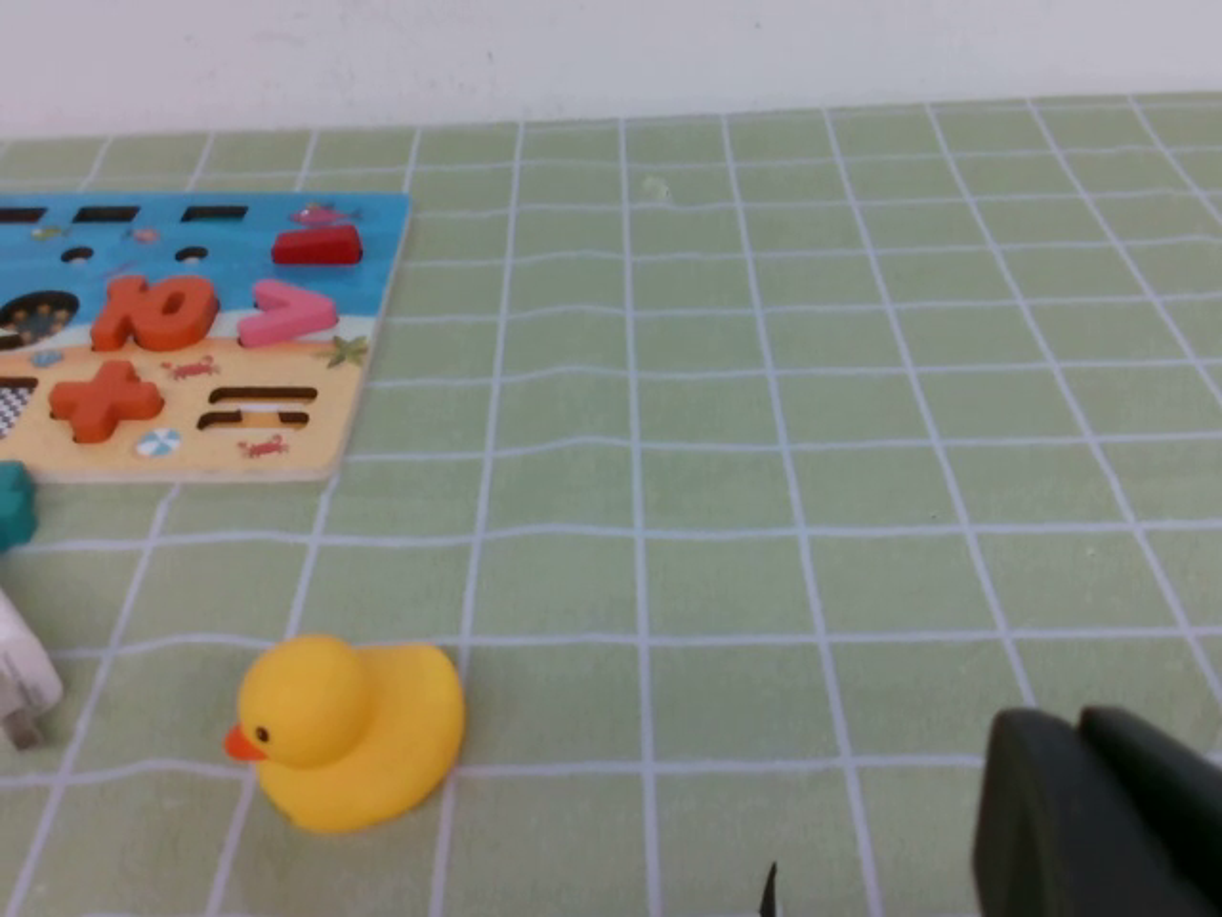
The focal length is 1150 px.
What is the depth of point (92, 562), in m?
0.341
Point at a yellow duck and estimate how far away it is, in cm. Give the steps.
Pixel: (350, 734)
Edges: (237, 726), (459, 746)
Size in the image = √((459 − 237)² + (746 − 726)²) = 223 px
True size ≈ 5.3 cm
Distance = focal length × true size / size in the image = 1150 × 5.3 / 223 = 27.3 cm
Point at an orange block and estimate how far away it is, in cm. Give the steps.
Pixel: (172, 314)
Edges: (100, 313), (216, 313)
Size in the image = 216 − 100 = 116 px
True size ≈ 4.0 cm
Distance = focal length × true size / size in the image = 1150 × 4.0 / 116 = 39.7 cm
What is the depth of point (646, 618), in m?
0.318
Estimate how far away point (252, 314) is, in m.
0.424
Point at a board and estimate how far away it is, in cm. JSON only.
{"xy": [172, 352], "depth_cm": 40.7}
